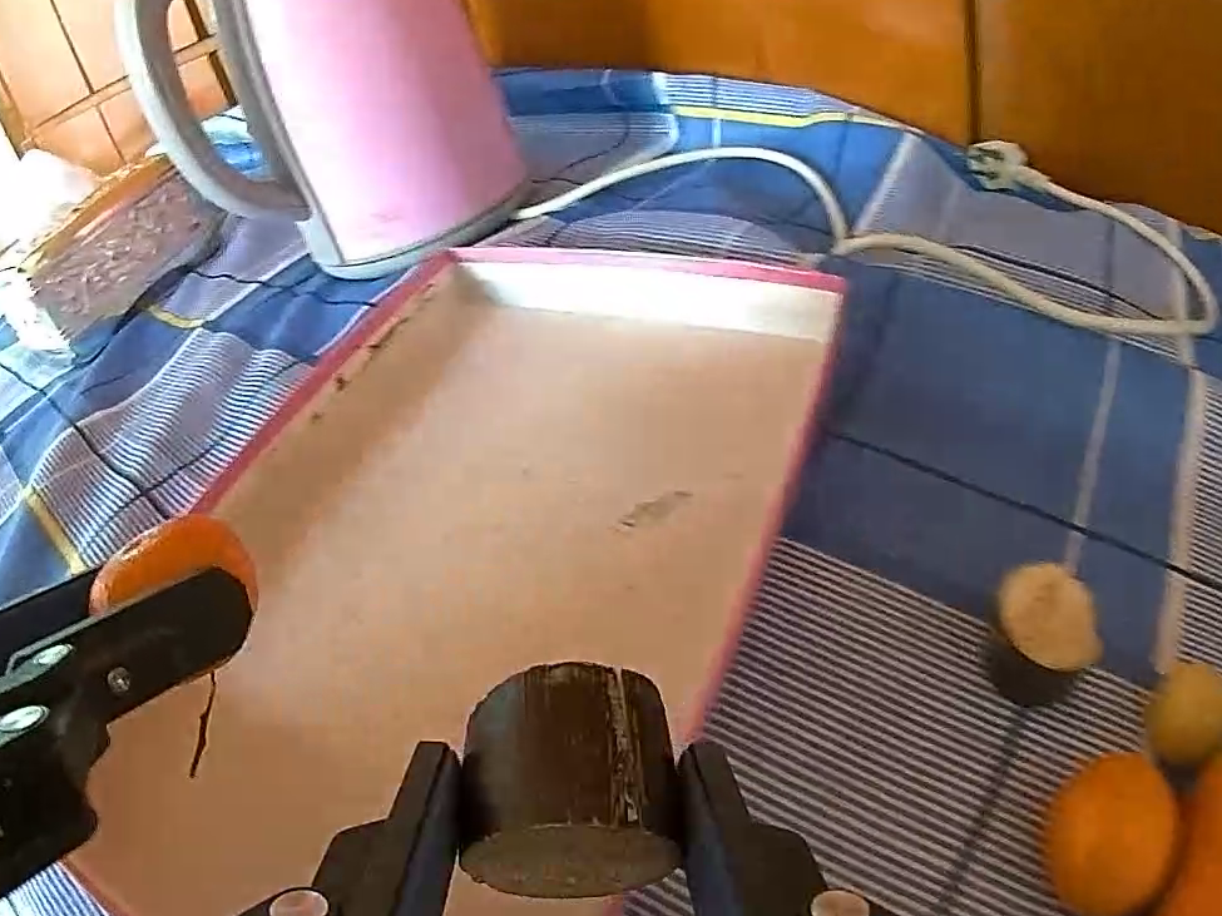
Reading the scene right to left like a line of text, which comes first, the small yellow fruit at pixel (1192, 713) or the dark cut cylinder at pixel (572, 792)? the small yellow fruit
Sweeping across the picture rightward, which of the dark cut cylinder at pixel (572, 792) or the small yellow fruit at pixel (1192, 713) gets touched last? the small yellow fruit
